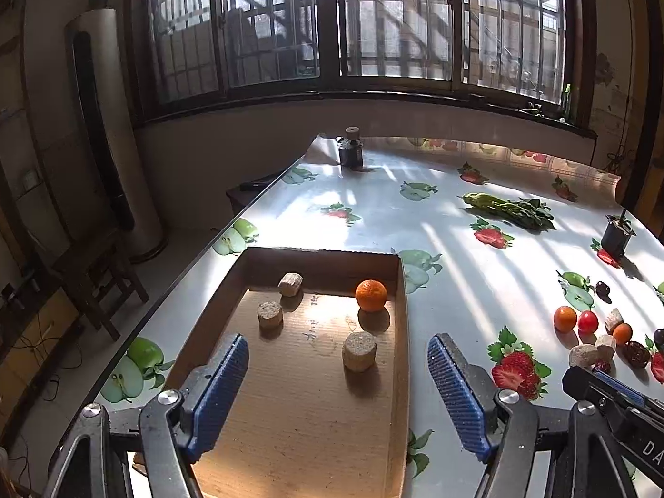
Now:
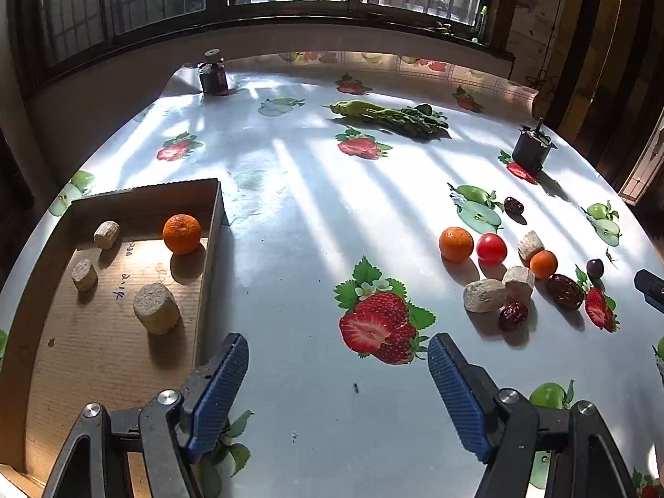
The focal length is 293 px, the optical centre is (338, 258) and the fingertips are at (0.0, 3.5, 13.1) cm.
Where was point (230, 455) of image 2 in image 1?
[413, 462]
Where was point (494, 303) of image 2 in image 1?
[590, 360]
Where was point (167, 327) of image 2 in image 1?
[366, 367]
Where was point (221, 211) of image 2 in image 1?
[403, 282]
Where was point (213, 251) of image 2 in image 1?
[404, 313]
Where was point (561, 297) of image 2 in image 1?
[633, 358]
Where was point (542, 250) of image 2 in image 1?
[622, 323]
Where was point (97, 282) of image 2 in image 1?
[283, 323]
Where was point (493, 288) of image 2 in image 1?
[590, 350]
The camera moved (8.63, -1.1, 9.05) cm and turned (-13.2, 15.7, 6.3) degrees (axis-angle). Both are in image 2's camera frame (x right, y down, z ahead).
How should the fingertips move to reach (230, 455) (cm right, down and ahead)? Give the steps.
Same point in image 1: (413, 462)
Lens distortion: too large to triangulate
Estimated depth ≈ 14.5 cm
Right of the camera ≈ -6.8 cm
Down from the camera ≈ 12.4 cm
Offset = (right, down, depth) - fingertips = (-6.8, 12.4, 14.5) - (0.0, 3.5, 13.1) = (-6.8, 8.9, 1.4) cm
Between the fingers? no
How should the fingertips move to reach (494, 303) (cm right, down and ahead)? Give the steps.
Same point in image 1: (590, 360)
Lens distortion: too large to triangulate
Estimated depth ≈ 20.9 cm
Right of the camera ≈ 12.5 cm
Down from the camera ≈ 3.6 cm
Offset = (right, down, depth) - fingertips = (12.5, 3.6, 20.9) - (0.0, 3.5, 13.1) = (12.5, 0.1, 7.8) cm
Between the fingers? no
